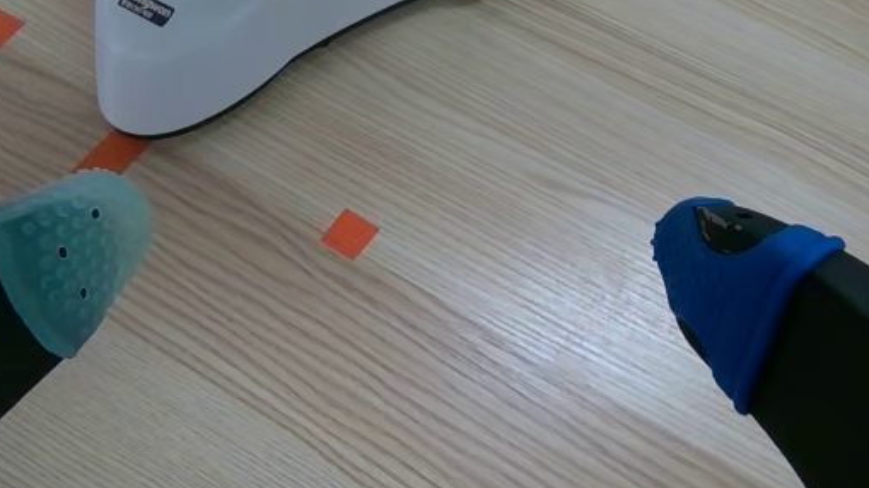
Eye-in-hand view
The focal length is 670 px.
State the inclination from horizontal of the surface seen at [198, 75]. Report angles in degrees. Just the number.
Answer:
78
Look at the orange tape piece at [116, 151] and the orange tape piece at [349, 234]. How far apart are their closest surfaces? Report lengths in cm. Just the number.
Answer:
9.6
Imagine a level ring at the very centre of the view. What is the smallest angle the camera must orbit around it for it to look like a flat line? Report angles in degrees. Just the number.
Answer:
66
